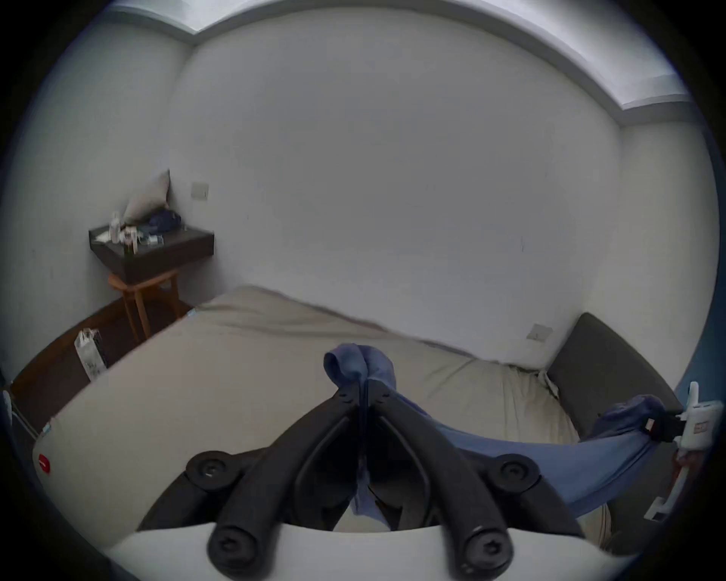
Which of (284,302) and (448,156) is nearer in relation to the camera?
(448,156)

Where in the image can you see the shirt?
(359, 366)

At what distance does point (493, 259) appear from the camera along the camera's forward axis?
0.883 metres

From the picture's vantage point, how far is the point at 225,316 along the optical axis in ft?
2.654

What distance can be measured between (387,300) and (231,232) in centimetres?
95.6

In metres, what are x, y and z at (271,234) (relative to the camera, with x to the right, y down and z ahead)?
(-0.472, -0.292, 1.020)

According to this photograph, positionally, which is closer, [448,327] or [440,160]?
[440,160]

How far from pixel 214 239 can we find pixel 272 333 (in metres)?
0.771

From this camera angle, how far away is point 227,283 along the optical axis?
3.874 ft

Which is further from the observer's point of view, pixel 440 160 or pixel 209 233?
pixel 209 233

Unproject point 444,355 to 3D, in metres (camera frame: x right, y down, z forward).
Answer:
(0.410, 0.324, 1.007)

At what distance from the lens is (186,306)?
1.341 meters

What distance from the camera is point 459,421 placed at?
633 mm

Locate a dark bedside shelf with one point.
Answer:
[158,252]

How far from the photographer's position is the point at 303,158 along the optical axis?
0.861 metres

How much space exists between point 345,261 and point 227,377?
0.703 meters

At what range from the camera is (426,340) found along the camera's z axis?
3.566 feet

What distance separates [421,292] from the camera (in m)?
1.001

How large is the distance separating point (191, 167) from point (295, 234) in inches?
37.11
